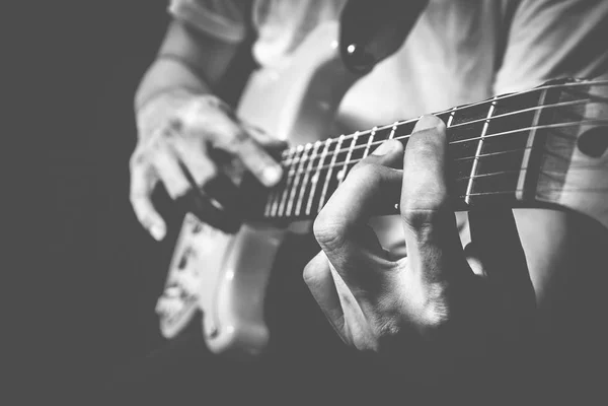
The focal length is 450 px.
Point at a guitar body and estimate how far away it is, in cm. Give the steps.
Pixel: (256, 245)
Opposite edges: (208, 345), (329, 22)
Size in the image = sqrt((329 - 208)^2 + (345 - 22)^2) = 345 px
Physical size: about 33.6 cm
Distance = focal length * physical size / size in the image = 450 * 33.6 / 345 = 43.8 cm
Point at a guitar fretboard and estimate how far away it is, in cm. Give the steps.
Pixel: (472, 151)
Opposite edges: (266, 197), (582, 118)
Size in the image = sqrt((582 - 266)^2 + (197 - 118)^2) = 326 px
Physical size: about 16.6 cm
Distance = focal length * physical size / size in the image = 450 * 16.6 / 326 = 22.9 cm
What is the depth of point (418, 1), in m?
0.365
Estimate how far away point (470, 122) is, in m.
0.241
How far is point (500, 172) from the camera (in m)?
0.218
